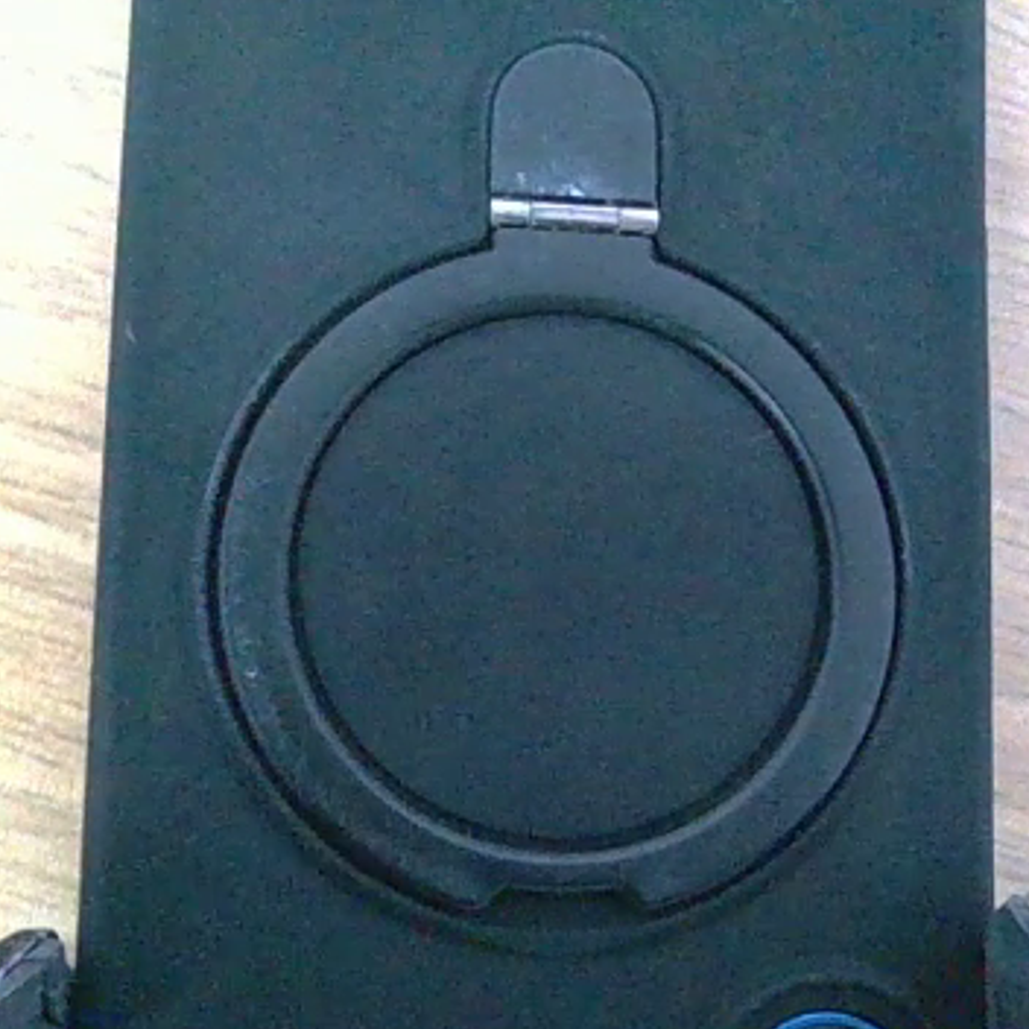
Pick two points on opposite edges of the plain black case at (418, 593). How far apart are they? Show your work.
Actual span ≈ 7.0 cm
Edges: (100, 593), (986, 593)
Apparent span = 986 - 100 = 886 px
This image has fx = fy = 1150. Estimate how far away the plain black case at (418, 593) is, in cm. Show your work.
Depth = focal length × actual span / apparent span = 1150 × 7.0 / 886 = 9.1 cm
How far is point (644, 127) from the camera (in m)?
0.092
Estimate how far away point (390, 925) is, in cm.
8.4
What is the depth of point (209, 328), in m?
0.088
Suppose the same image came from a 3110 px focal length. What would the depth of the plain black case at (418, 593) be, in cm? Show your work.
Depth = focal length × actual span / apparent span = 3110 × 7.0 / 886 = 24.6 cm
